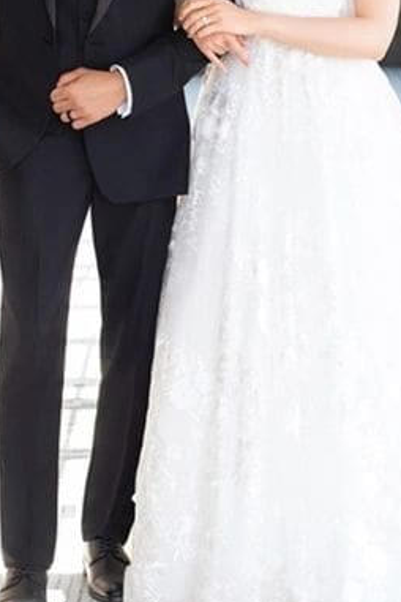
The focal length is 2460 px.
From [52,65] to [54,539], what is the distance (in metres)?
1.09

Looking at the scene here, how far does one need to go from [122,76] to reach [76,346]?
4.02m

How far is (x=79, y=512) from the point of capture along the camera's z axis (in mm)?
6625

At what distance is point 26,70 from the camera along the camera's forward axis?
5319mm

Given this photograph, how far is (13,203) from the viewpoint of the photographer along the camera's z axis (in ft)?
17.7

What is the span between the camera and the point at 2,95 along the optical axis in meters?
5.36

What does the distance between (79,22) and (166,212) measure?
1.57ft

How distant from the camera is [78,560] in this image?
240 inches

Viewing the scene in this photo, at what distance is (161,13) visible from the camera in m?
5.38

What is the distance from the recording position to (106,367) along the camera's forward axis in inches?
221

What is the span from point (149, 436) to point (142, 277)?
36 cm

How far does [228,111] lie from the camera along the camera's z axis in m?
5.54

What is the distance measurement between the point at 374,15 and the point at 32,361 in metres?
1.09

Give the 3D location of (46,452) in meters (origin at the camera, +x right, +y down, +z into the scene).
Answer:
(-0.34, 0.34, 5.51)

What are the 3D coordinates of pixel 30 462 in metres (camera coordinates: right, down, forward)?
(-0.38, 0.36, 5.50)

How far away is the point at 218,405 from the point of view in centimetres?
548

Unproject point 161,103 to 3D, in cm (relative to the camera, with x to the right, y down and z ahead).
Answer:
(-9, -43, 540)

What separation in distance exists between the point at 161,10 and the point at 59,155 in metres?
0.39
